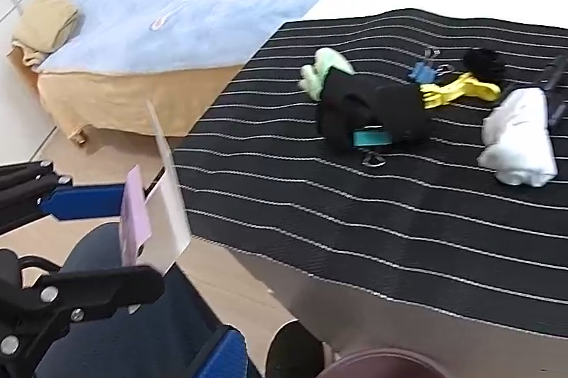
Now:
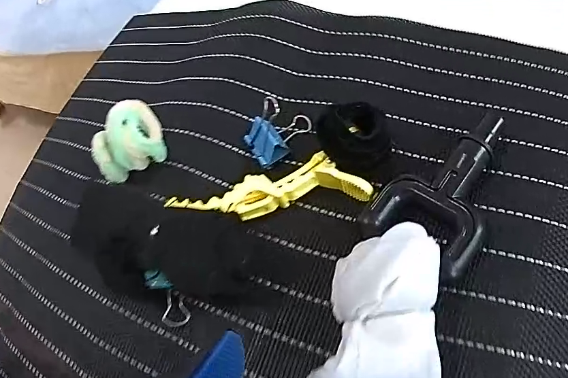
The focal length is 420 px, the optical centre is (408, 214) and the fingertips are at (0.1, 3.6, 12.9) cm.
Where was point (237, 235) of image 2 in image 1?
[422, 110]
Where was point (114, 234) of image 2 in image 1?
[347, 94]
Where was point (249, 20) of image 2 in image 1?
[392, 19]
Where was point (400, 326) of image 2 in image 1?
[528, 127]
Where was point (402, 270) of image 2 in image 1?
[527, 101]
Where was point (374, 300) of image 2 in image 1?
[514, 115]
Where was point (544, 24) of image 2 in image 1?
out of view
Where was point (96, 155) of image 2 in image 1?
[307, 79]
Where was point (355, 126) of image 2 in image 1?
[487, 57]
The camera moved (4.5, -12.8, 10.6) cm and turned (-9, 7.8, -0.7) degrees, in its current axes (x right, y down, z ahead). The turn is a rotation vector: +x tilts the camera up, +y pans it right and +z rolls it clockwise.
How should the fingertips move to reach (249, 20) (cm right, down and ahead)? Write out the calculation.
Same point in image 1: (392, 19)
Lens distortion: noticeable, but triangulation still works here
Corrected for the turn = (392, 19) rotated by (9, -7.8, 0.7) degrees = (333, -73)
Disparity in y = -73 − 20 = -93 px
Pixels from centre = -73 − 214 = -287 px
Depth = (focal length × move down − pixels from centre × move ahead) ÷ disparity = (420 × (-12.8) − (-287) × 10.6) ÷ (-93) = (-5376 − (-3042.2)) ÷ (-93) = -2333.8 ÷ (-93) = 25.1 cm
Right of the camera ≈ -10.9 cm
Down from the camera ≈ -13.3 cm
From the fingertips = (right, down, depth) − fingertips = (-10.9, -13.3, 25.1) − (0.1, 3.6, 12.9) = (-11.0, -16.9, 12.2) cm
Is that point where the fingertips would close? no
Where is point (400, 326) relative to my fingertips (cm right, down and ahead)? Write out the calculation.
Same point in image 1: (528, 127)
Lens distortion: small
Corrected for the turn = (528, 127) rotated by (9, -7.8, 0.7) degrees = (473, 60)
Disparity in y = 60 − 326 = -266 px
Pixels from centre = 60 − 214 = -154 px
Depth = (focal length × move down − pixels from centre × move ahead) ÷ disparity = (420 × (-12.8) − (-154) × 10.6) ÷ (-266) = (-5376 − (-1632.4)) ÷ (-266) = -3743.6 ÷ (-266) = 14.1 cm
Right of the camera = (x − centre x) × depth ÷ focal length = (400 − 408) × 14.1 ÷ 420 = -0.3 cm
Down from the camera = (y − centre y) × depth ÷ focal length = (326 − 214) × 14.1 ÷ 420 = 3.8 cm
From the fingertips = (right, down, depth) − fingertips = (-0.3, 3.8, 14.1) − (0.1, 3.6, 12.9) = (-0.4, 0.2, 1.2) cm
Is that point where the fingertips would close? maybe
